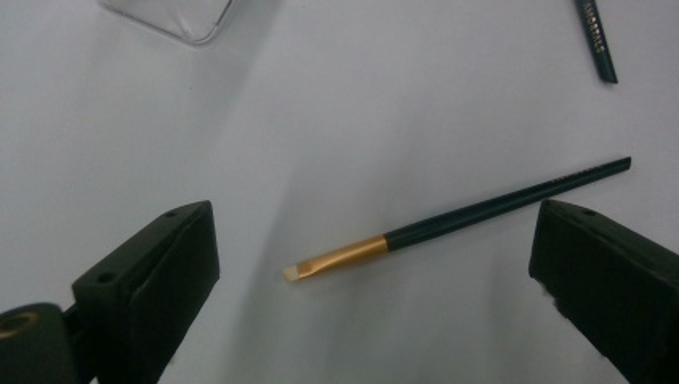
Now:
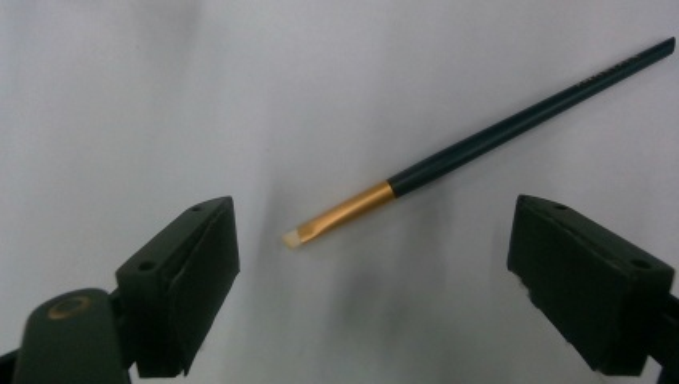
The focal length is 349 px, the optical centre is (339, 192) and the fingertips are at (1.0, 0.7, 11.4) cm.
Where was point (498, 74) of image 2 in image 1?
[489, 161]
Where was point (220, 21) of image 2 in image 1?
[265, 81]
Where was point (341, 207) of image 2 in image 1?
[340, 252]
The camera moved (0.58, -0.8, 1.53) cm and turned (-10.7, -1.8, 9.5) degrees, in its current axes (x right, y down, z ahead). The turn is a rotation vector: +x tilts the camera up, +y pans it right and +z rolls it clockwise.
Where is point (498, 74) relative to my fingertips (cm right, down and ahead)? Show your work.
In image 1: (489, 161)
Lens distortion: small
Corrected for the turn = (489, 161) rotated by (10.7, 1.8, -9.5) degrees = (496, 66)
Shift in y = 66 - 74 = -8 px, too small to triangulate
Depth by eye ~ 12.2 cm
Right of the camera = (x - centre x) * depth / focal length = (498 - 339) * 12.2 / 349 = 5.6 cm
Down from the camera = (y - centre y) * depth / focal length = (74 - 192) * 12.2 / 349 = -4.1 cm
From the fingertips = (right, down, depth) - fingertips = (5.6, -4.1, 12.2) - (1.0, 0.7, 11.4) = (4.6, -4.8, 0.8) cm
Would the fingertips close on that exact spot? no
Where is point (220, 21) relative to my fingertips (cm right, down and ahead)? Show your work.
In image 1: (265, 81)
Lens distortion: small
Corrected for the turn = (265, 81) rotated by (10.7, 1.8, -9.5) degrees = (247, 20)
Shift in x = 247 - 220 = 27 px
Pixels from centre = 247 - 339 = -92 px
Depth = (focal length * move right - pixels from centre * move ahead) / shift = (349 * 0.58 - (-92) * 1.53) / 27 = (202.42 - (-140.76)) / 27 = 343.18 / 27 = 12.7 cm
Right of the camera = (x - centre x) * depth / focal length = (220 - 339) * 12.7 / 349 = -4.3 cm
Down from the camera = (y - centre y) * depth / focal length = (21 - 192) * 12.7 / 349 = -6.2 cm
From the fingertips = (right, down, depth) - fingertips = (-4.3, -6.2, 12.7) - (1.0, 0.7, 11.4) = (-5.3, -6.9, 1.3) cm
Would the fingertips close on that exact spot? no
